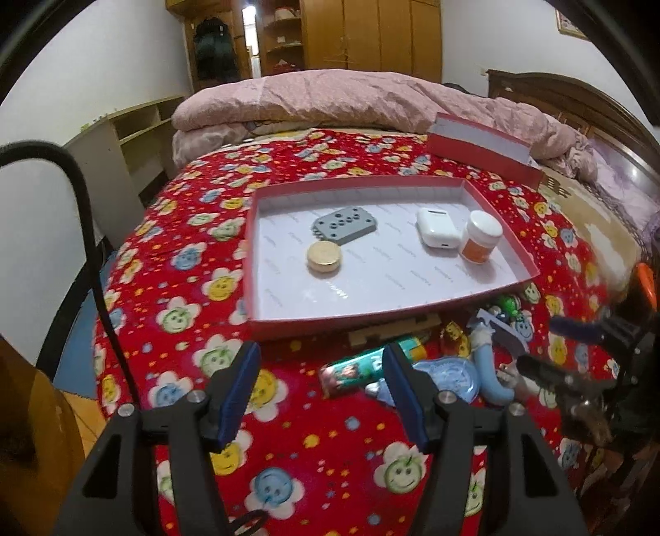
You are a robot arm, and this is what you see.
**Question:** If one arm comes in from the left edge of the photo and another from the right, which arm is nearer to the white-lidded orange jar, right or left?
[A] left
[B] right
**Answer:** [B] right

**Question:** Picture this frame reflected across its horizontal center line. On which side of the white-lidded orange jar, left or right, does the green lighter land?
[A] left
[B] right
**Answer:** [A] left

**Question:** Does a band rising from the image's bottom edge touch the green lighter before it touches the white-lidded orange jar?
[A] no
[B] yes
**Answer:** [B] yes

